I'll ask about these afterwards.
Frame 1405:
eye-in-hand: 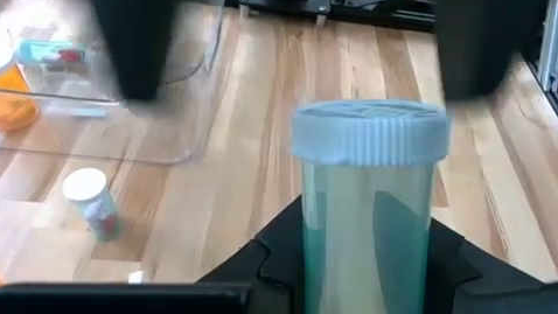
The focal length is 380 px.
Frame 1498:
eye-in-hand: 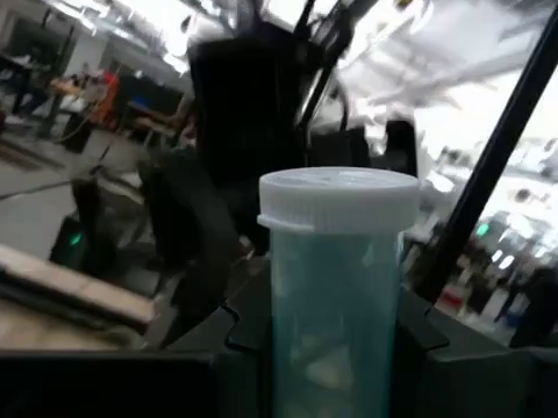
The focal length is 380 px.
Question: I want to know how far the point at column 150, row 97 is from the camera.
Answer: 494.4 centimetres

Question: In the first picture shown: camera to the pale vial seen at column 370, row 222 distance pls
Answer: 6.7 centimetres

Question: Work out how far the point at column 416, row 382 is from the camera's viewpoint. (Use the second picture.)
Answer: 6.2 centimetres

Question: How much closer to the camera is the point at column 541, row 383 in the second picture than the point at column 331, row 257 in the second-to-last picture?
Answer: 3.3 centimetres

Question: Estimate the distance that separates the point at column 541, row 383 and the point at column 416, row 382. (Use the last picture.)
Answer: 2.9 centimetres

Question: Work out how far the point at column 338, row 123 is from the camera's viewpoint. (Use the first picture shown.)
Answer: 6.5 centimetres

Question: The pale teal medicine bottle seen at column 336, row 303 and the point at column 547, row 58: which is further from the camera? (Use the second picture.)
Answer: the point at column 547, row 58

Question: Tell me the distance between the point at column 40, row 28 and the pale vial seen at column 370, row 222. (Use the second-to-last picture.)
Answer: 52.7 centimetres

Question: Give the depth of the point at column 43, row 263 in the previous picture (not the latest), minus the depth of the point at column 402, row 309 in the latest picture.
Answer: 22.6 centimetres

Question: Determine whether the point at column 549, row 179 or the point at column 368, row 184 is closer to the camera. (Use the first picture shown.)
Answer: the point at column 368, row 184

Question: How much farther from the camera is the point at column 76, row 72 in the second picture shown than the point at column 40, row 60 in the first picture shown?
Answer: 442.9 centimetres

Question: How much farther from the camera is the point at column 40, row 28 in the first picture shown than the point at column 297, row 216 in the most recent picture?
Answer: 39.9 centimetres

